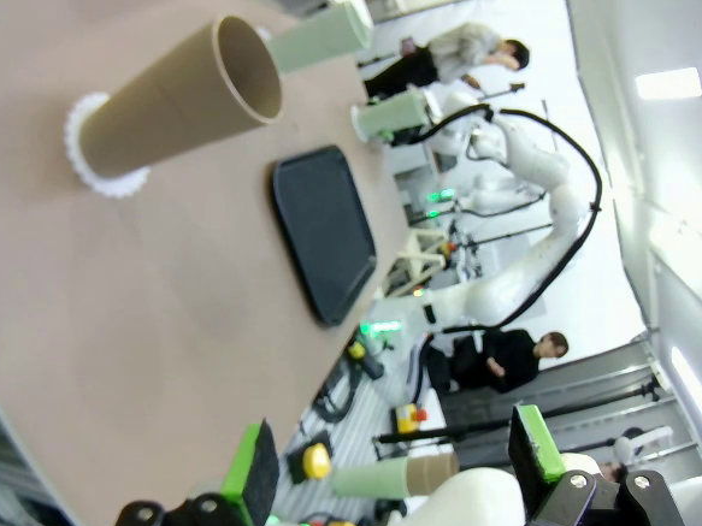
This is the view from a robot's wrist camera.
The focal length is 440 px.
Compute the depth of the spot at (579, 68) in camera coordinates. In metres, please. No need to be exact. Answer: That's 3.23 metres.
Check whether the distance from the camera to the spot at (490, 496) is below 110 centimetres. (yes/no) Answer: Yes
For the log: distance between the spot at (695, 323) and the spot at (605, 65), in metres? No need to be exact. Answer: Roughly 2.42 metres in a straight line.
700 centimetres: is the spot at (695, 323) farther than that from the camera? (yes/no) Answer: No
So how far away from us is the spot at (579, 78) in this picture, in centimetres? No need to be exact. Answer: It's roughly 324 centimetres from the lens.
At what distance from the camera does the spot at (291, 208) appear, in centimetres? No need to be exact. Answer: About 63 centimetres from the camera.
